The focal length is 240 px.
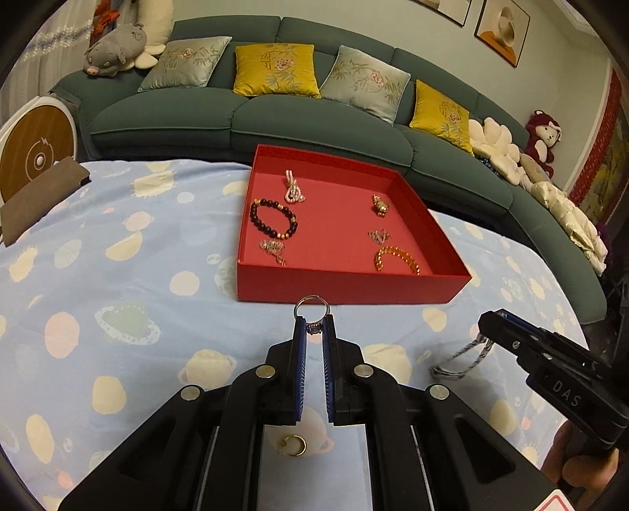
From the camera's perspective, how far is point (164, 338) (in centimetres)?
16.1

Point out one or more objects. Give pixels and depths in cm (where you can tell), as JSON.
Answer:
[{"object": "pink pearl strand", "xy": [293, 189]}, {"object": "small stone setting", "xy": [313, 311], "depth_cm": 21.5}, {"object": "shallow square red cardboard tray", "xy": [346, 289], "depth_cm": 20.7}, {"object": "dark bead bracelet", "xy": [273, 224]}, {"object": "amber bead bracelet", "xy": [395, 258]}, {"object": "small gold hoop earring", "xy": [293, 446]}]

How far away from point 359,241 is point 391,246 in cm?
4.3

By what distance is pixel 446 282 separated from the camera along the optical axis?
22.5 centimetres

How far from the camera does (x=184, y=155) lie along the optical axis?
801 millimetres

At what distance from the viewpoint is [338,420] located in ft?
0.21

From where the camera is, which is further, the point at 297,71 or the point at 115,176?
the point at 297,71

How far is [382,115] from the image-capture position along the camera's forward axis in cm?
103.2

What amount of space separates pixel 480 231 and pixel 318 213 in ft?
1.24

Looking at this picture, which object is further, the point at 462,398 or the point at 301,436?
the point at 462,398

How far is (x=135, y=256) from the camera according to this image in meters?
0.19

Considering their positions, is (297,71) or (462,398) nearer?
(462,398)

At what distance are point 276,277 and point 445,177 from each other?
3.195 feet

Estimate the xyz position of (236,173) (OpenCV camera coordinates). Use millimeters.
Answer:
(-121, -139, 341)

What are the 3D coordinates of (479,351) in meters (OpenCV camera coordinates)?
(0.189, 0.101, 0.223)

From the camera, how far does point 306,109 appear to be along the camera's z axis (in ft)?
2.67

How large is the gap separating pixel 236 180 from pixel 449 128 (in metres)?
1.26

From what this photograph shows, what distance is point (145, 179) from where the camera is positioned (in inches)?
10.60
